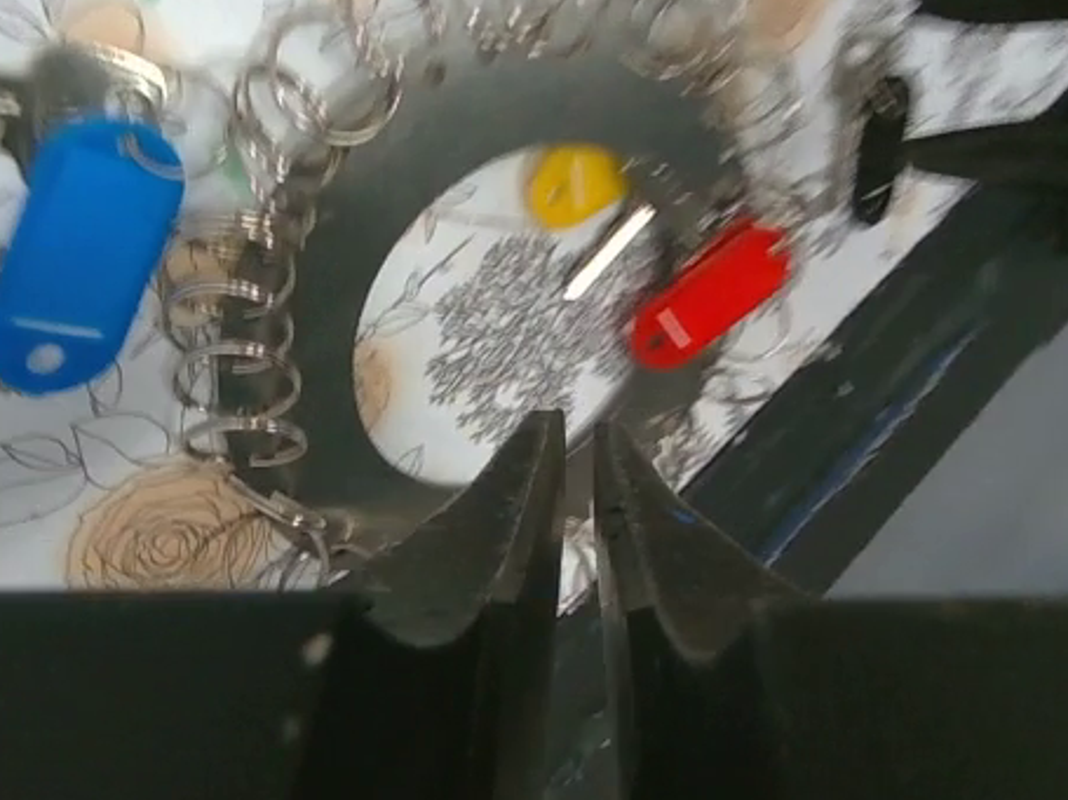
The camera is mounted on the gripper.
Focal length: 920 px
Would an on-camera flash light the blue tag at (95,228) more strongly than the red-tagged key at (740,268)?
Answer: yes
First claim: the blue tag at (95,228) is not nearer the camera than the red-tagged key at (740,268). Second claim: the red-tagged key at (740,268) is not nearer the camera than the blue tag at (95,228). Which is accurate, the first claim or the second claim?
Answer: the second claim
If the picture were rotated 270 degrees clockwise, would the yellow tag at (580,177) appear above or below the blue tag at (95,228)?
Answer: above
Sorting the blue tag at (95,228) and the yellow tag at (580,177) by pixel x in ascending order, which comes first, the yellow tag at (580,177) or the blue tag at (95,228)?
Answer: the blue tag
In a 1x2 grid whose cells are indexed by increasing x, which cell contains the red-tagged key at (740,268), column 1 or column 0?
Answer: column 1
